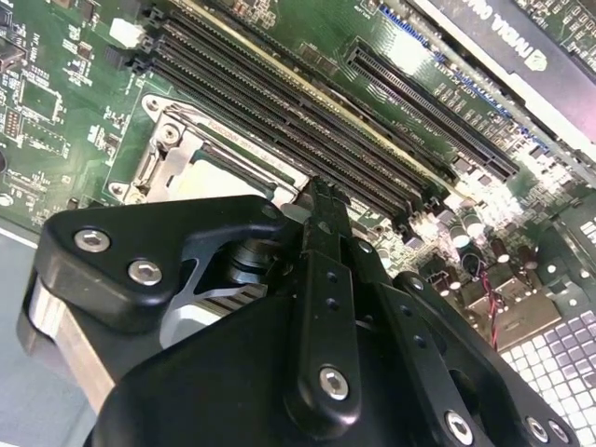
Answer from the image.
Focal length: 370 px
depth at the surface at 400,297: 10 cm
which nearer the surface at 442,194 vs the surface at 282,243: the surface at 282,243
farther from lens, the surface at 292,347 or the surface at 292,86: the surface at 292,86
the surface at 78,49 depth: 15 cm
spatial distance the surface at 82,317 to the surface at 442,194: 15 cm
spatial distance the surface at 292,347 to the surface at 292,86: 11 cm
